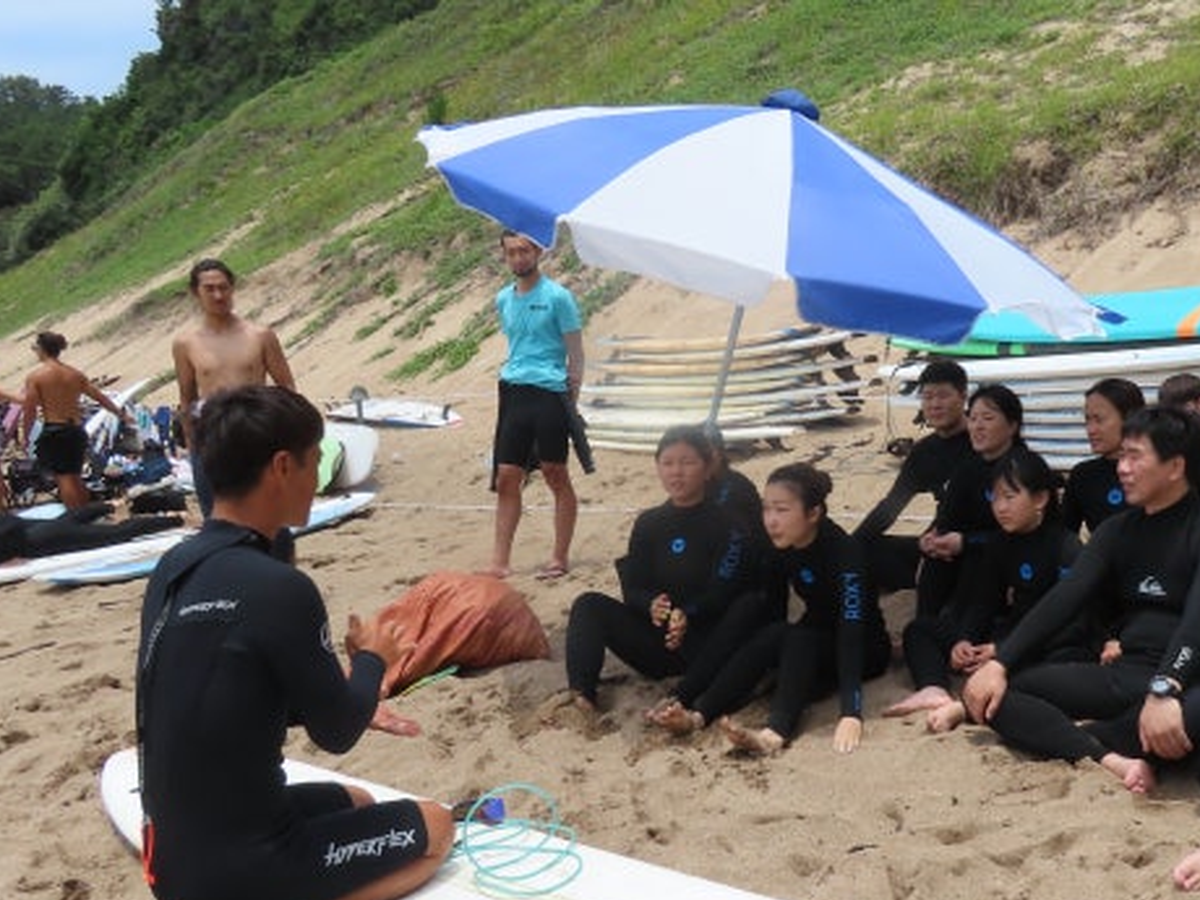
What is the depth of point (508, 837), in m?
3.294
